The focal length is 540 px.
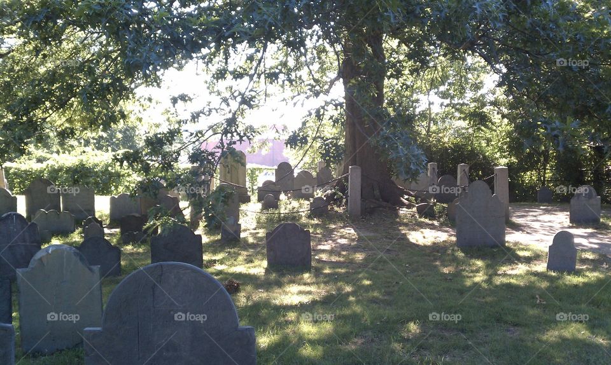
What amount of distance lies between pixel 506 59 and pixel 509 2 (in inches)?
73.0

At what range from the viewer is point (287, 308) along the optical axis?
22.6 feet

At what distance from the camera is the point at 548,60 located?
803cm

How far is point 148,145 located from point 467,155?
16.4m

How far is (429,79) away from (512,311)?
12.0 meters

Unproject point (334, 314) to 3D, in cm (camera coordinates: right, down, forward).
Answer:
(35, 161, 657)

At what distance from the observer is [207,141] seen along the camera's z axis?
8453mm

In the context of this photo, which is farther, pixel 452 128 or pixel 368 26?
pixel 452 128

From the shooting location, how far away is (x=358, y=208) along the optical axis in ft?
47.7

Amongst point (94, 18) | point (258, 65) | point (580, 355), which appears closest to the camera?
point (580, 355)

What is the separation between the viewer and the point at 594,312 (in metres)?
6.56

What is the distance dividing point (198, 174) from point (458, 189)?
34.6 feet

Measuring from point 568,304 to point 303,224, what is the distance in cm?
815

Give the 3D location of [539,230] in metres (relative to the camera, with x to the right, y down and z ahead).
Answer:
(5.69, 1.17, 13.12)

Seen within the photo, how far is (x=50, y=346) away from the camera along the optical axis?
5652 millimetres

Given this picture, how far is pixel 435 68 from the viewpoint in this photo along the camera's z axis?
14.1 m

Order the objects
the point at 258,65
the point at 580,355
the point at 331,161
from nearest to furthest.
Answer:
the point at 580,355, the point at 258,65, the point at 331,161

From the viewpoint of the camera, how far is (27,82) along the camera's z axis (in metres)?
11.3

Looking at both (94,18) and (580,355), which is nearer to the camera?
(580,355)

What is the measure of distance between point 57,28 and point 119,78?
2200mm

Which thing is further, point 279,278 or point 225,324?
point 279,278

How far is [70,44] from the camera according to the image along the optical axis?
13617mm

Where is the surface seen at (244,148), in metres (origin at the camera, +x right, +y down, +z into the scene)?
(-7.05, -3.95, 62.59)
